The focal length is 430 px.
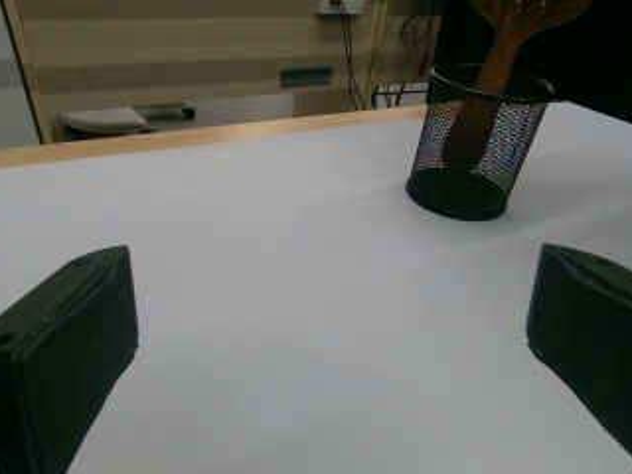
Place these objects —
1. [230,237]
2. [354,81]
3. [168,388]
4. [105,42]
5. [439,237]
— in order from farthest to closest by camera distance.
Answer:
[354,81] > [105,42] > [439,237] > [230,237] > [168,388]

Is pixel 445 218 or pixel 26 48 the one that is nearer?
pixel 445 218

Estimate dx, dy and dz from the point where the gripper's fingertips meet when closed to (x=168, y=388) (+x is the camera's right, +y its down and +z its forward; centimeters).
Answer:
(-6.8, 6.2, 7.5)

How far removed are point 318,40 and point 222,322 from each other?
4.832 feet

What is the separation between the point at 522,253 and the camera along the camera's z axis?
1.021 feet

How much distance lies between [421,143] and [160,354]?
0.250m

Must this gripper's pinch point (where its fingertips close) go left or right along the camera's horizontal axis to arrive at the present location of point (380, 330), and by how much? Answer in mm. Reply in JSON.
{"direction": "right", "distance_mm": 32}

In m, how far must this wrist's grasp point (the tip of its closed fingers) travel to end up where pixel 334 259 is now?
0.169

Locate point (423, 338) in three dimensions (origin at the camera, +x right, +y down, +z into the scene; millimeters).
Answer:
(56, 54, 231)

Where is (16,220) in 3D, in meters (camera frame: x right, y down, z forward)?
(-0.206, -0.012, 0.278)

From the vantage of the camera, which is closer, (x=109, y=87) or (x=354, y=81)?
(x=109, y=87)

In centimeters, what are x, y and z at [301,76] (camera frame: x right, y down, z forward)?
(-5.6, -58.4, 155.0)

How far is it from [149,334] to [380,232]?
175 millimetres

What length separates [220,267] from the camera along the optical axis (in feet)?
0.859

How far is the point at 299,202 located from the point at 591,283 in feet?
0.887

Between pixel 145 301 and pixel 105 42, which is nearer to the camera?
pixel 145 301

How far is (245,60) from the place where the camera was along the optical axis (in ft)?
4.688

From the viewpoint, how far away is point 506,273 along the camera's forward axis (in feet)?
0.950

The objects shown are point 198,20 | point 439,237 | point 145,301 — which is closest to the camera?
point 145,301

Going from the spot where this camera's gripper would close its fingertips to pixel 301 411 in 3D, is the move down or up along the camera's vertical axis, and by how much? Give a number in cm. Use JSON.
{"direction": "down", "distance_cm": 7.0}

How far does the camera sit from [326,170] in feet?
1.285

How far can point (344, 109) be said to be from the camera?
5.611ft

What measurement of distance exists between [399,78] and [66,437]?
5.995 ft

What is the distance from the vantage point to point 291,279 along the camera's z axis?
260mm

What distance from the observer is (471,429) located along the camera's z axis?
7.48 inches

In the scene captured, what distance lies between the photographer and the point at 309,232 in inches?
11.99

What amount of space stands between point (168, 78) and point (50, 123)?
38.4 cm
